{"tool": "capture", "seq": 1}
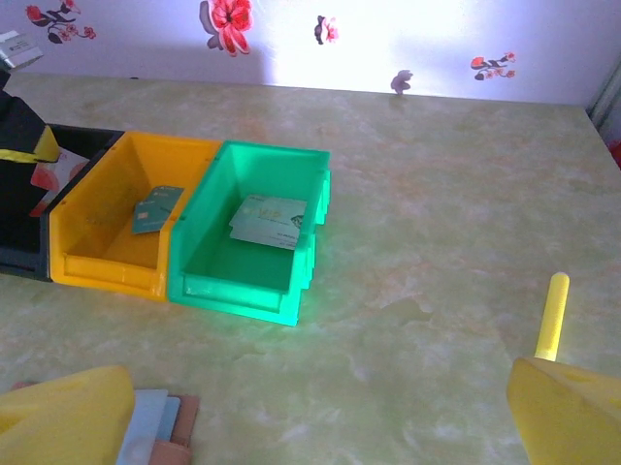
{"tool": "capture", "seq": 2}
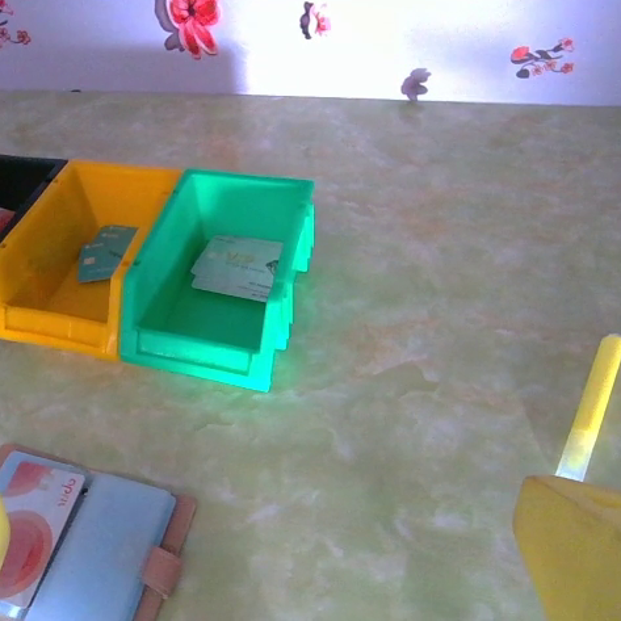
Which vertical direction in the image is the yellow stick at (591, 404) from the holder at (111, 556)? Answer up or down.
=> Up.
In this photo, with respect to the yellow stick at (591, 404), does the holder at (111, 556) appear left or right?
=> Left.
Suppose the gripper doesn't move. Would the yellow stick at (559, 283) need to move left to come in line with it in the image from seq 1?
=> Yep.
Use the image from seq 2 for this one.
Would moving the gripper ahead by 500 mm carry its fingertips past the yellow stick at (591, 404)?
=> Yep.
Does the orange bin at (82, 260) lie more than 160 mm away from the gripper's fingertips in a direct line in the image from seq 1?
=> Yep.
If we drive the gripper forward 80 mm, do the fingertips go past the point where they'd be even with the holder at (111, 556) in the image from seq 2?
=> Nope.
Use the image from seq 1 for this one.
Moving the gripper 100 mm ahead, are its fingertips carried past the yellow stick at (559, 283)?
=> Nope.
